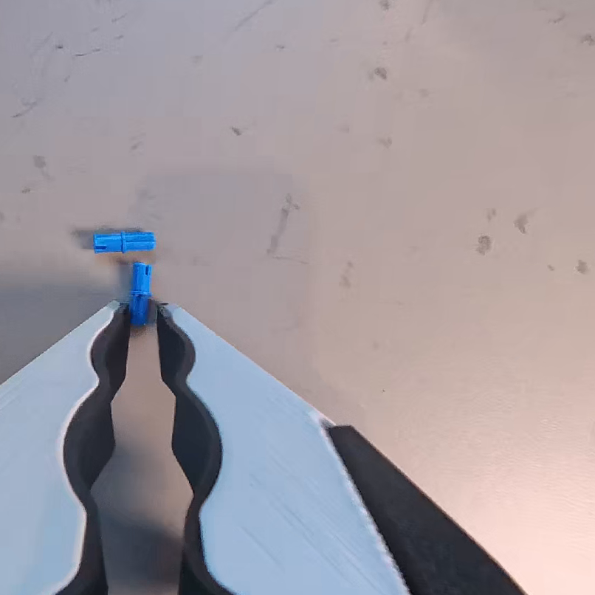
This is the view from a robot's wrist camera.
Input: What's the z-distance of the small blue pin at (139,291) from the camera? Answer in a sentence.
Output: It's roughly 14.7 centimeters from the lens.
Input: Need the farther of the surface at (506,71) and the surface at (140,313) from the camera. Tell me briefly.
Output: The surface at (506,71), I'd say.
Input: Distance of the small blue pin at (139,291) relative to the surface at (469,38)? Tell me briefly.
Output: About 11.6 centimeters apart.
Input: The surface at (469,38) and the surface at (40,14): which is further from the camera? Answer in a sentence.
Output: The farther one is the surface at (469,38).
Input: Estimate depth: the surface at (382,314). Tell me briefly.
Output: Somewhere near 16.9 centimeters.
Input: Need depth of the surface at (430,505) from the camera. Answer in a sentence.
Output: It's roughly 8.6 centimeters from the lens.
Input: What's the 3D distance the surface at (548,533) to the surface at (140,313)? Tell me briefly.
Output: approx 12.0 centimeters
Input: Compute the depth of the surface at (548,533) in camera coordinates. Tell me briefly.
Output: Looks like 16.9 centimeters.
